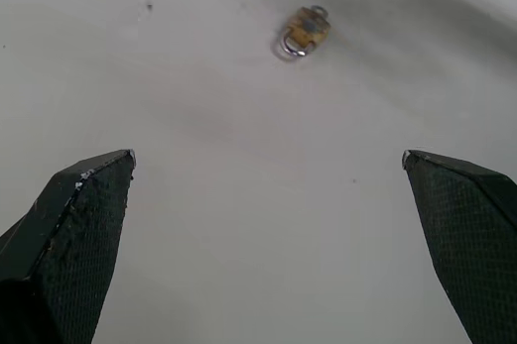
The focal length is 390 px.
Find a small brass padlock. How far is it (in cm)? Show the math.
Position in the image: (307, 30)
Edges: (292, 18), (319, 44)
Size in pixels = sqrt((319 - 292)^2 + (44 - 18)^2) = 37 px
Actual size ≈ 2.4 cm
Distance from the camera = focal length * actual size / size in pixels = 390 * 2.4 / 37 = 25.3 cm
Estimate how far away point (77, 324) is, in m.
0.067
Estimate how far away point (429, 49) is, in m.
0.270
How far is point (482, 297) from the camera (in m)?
0.070
